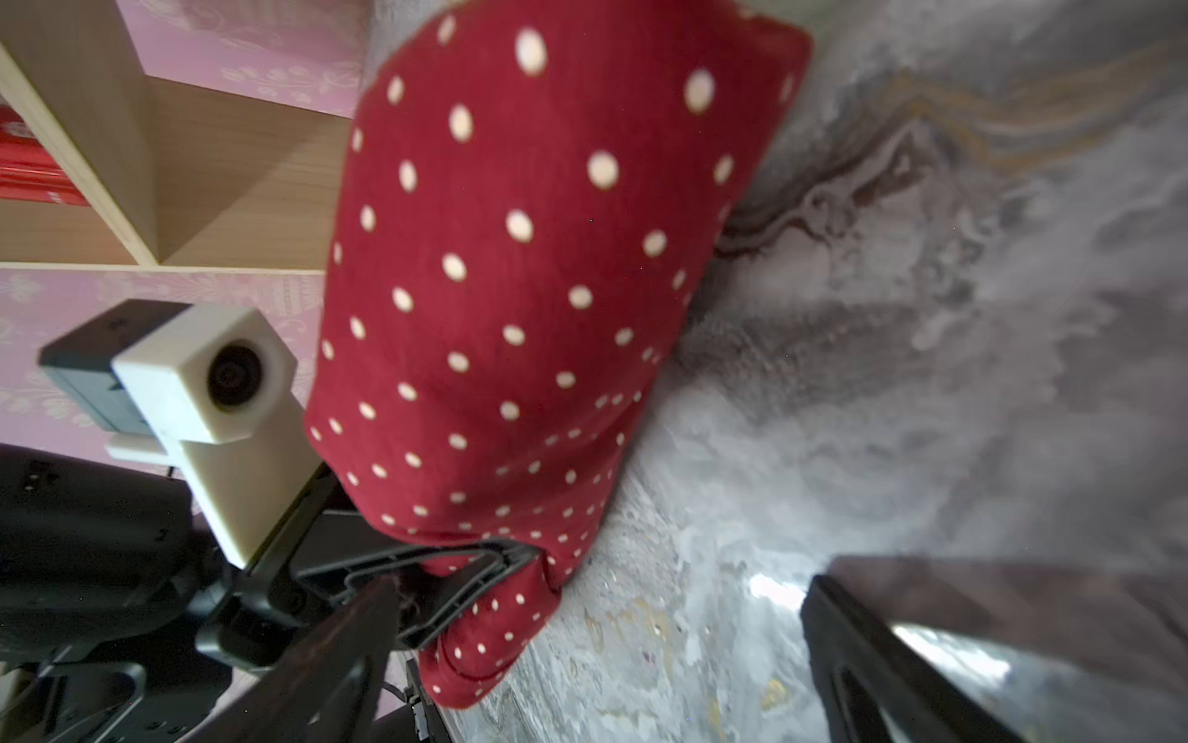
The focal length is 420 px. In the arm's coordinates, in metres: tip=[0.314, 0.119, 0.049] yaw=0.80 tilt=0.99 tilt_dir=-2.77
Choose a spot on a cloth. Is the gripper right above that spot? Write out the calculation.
Cloth: pixel (514, 290)
Going straight down, the gripper lands at: (719, 544)
Offset right in the image ≈ 0.013 m (measured parallel to the ground, though from here the point appears left of the landing spot)
Offset up in the image ≈ 0.064 m
Image right, in the arm's axes = (cos(yaw), sin(yaw)) = (cos(0.80), sin(0.80)) = (0.697, 0.717)
Image up, in the arm's axes = (-sin(yaw), cos(yaw)) = (-0.717, 0.697)
Move = offset right · image right + offset up · image up = 0.013 · (0.697, 0.717) + 0.064 · (-0.717, 0.697) = (-0.037, 0.054) m
Goal = tip + move = (0.314, 0.119) + (-0.037, 0.054) = (0.277, 0.173) m
Length of the move = √((-0.037)² + 0.054²) = 0.065 m
Lined up (within 0.02 m)? 0.065 ≥ 0.02, so no
